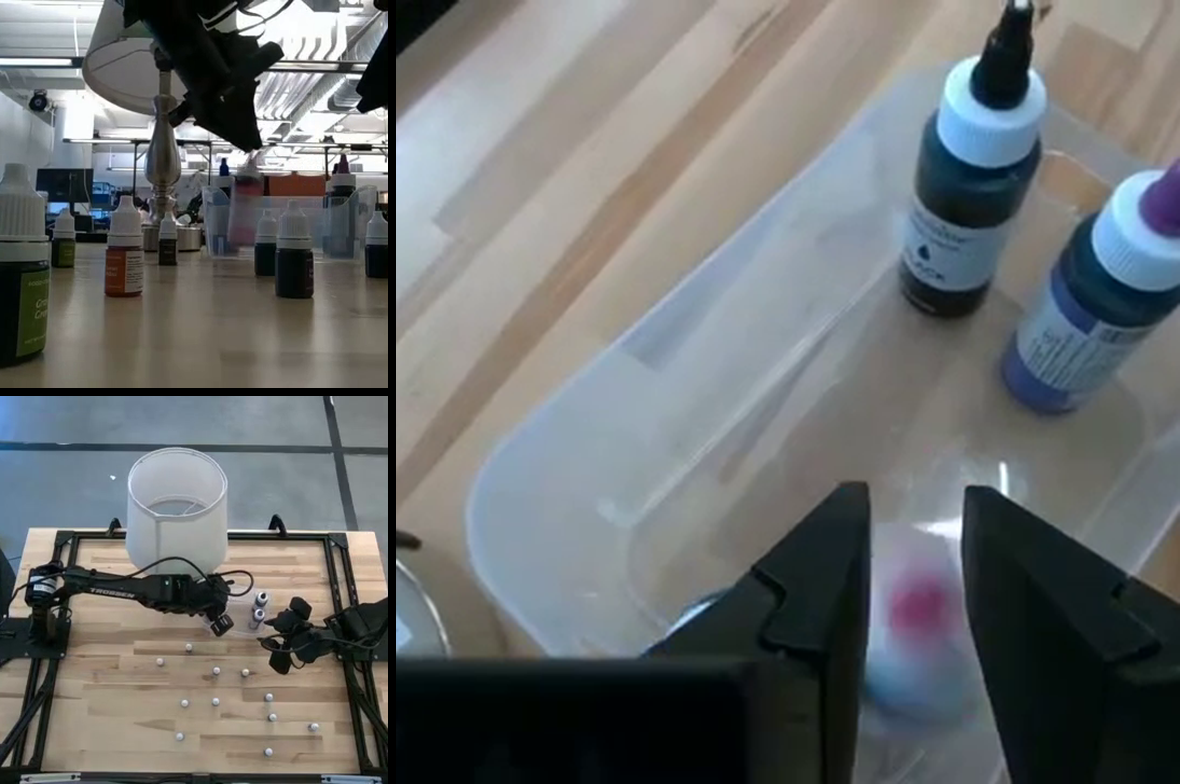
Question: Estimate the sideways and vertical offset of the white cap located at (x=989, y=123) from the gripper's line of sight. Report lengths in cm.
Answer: right: 2.3 cm, up: 6.1 cm

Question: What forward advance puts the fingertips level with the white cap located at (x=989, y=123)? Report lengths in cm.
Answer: 10.2 cm

